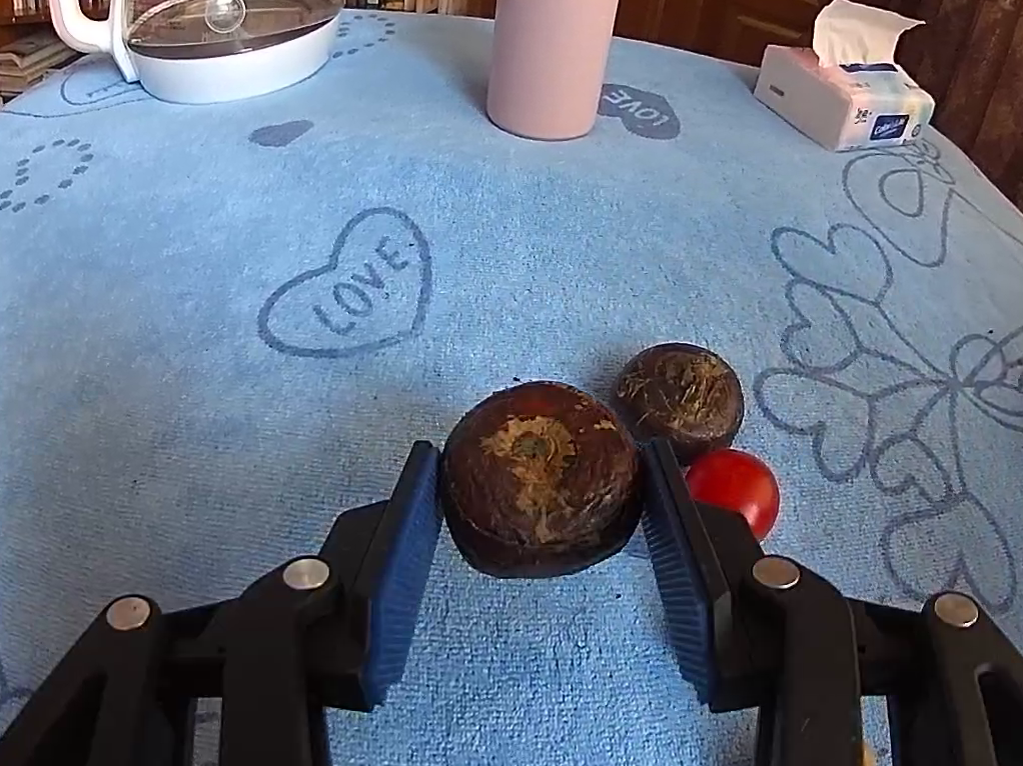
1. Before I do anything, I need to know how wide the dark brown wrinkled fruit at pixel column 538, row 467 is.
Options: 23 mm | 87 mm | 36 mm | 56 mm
36 mm
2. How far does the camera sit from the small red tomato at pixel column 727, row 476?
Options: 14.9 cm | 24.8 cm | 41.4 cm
14.9 cm
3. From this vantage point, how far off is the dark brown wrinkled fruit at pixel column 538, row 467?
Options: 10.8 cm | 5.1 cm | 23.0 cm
10.8 cm
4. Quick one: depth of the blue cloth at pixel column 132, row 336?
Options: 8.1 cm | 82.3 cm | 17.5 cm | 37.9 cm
17.5 cm
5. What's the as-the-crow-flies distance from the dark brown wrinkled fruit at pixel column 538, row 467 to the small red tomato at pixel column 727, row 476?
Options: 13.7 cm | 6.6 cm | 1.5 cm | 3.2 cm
6.6 cm
